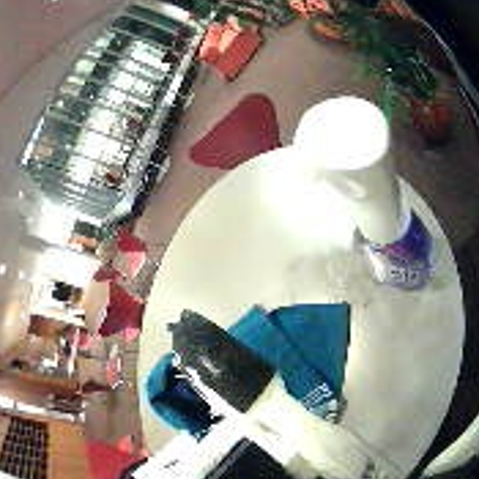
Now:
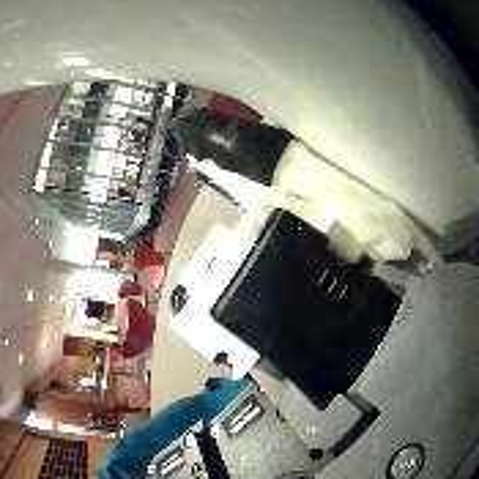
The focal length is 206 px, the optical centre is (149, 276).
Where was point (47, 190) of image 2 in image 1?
[32, 164]
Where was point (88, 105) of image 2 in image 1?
[88, 85]
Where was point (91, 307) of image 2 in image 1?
[59, 289]
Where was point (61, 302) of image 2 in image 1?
[30, 281]
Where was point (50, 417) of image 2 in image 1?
[10, 396]
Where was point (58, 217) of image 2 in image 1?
[39, 193]
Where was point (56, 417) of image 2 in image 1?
[15, 396]
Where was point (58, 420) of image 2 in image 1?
[18, 399]
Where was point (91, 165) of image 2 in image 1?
[80, 145]
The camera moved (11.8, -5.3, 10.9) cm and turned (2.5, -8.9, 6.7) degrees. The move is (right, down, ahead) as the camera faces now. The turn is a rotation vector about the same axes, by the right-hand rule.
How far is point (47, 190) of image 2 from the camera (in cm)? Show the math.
In image 1: (32, 164)
Lens distortion: too large to triangulate
Depth ≈ 435.8 cm
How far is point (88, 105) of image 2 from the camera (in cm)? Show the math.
In image 1: (88, 85)
Lens distortion: too large to triangulate
Depth ≈ 358.2 cm
